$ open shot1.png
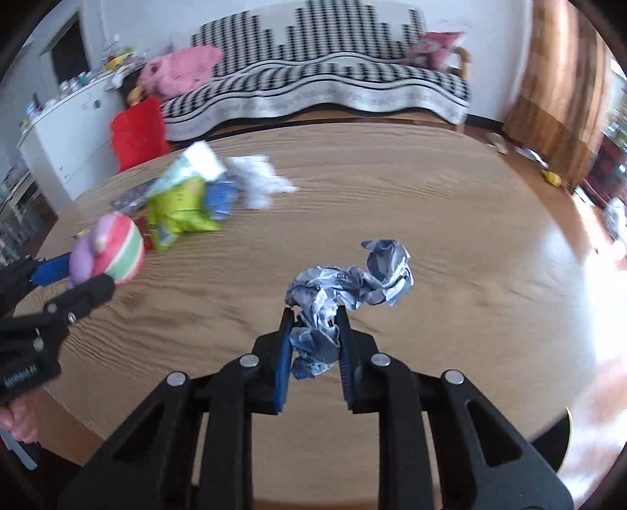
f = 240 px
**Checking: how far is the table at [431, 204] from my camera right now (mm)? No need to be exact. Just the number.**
256

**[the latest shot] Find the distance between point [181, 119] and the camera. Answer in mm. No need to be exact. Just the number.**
833

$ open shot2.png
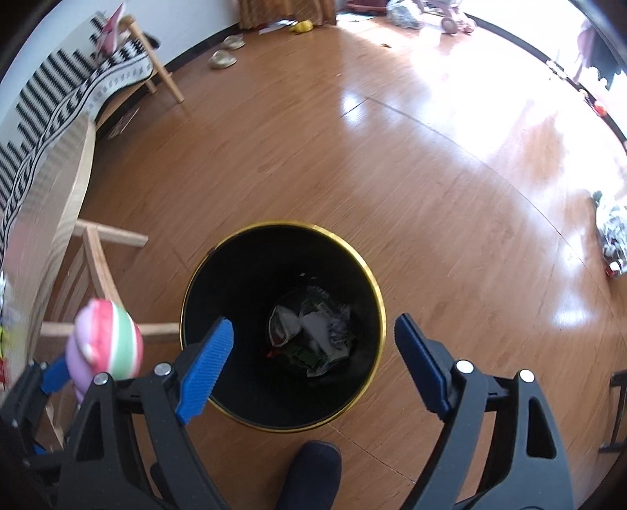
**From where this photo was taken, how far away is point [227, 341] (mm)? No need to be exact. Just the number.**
102

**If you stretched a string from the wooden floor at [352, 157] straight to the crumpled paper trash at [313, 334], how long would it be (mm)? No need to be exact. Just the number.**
462

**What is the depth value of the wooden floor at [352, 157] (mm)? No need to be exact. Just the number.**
608

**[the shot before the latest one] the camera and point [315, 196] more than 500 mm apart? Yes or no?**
no

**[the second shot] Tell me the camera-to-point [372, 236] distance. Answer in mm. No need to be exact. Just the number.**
526

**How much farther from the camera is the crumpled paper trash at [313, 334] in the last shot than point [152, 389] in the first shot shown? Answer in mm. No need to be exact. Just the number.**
279

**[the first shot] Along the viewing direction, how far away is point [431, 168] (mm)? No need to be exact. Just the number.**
302

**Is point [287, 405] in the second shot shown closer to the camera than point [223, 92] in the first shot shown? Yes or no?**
yes

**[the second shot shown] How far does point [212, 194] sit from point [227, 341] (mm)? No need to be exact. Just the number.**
637

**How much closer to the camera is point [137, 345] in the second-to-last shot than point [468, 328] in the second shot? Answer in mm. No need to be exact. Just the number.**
248

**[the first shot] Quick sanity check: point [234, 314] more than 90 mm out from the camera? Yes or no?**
yes

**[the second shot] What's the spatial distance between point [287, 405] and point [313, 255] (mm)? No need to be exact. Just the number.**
216

